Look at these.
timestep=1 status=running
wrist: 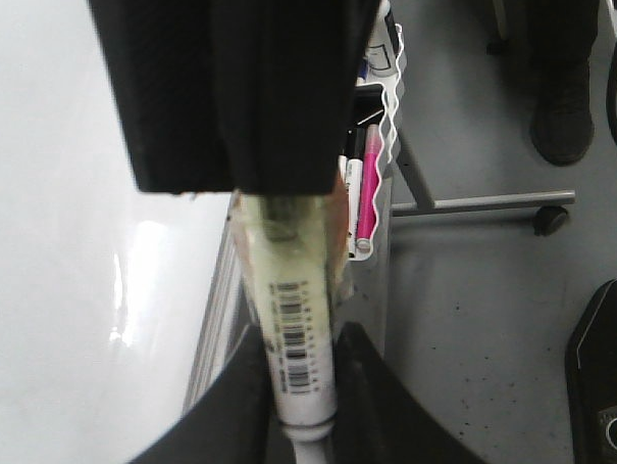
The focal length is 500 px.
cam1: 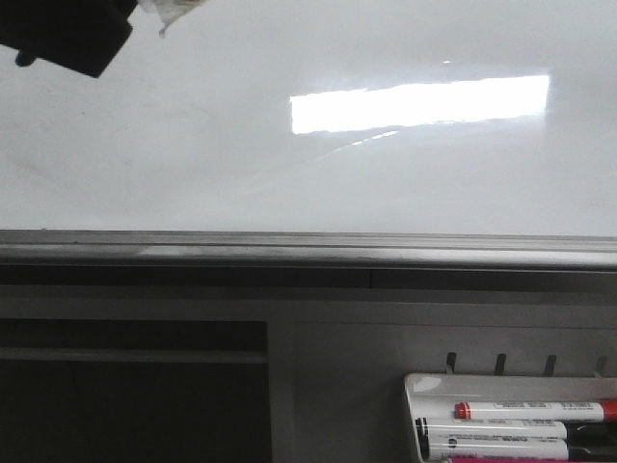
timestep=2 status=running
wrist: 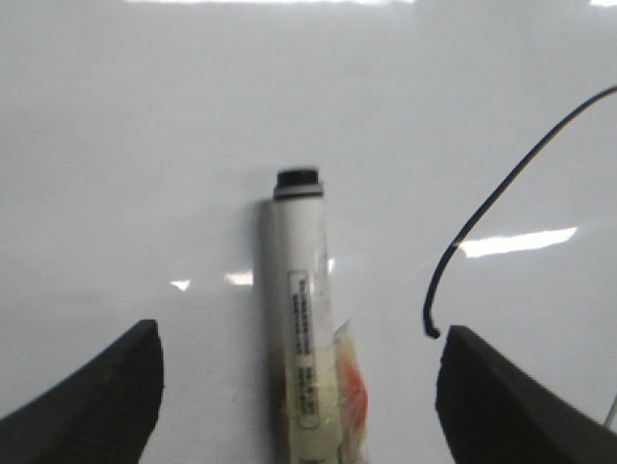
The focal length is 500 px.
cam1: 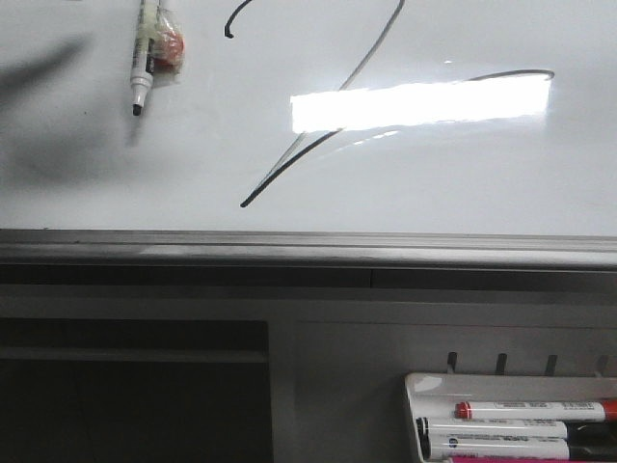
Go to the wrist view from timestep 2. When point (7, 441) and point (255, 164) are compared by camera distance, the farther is point (255, 164).
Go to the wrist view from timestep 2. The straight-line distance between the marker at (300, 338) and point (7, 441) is 9 centimetres.
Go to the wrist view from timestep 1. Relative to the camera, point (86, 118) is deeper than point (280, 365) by 21 centimetres.
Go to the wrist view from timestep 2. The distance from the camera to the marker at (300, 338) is 15 centimetres.
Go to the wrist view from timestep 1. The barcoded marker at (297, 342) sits 9 centimetres from the camera.
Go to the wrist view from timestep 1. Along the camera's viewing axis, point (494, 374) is 96 centimetres out.
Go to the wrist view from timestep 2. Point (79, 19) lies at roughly 14 centimetres from the camera.
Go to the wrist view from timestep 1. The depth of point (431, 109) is 132 centimetres.
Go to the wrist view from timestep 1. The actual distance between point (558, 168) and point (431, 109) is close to 36 centimetres.
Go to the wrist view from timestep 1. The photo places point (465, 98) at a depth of 129 centimetres.
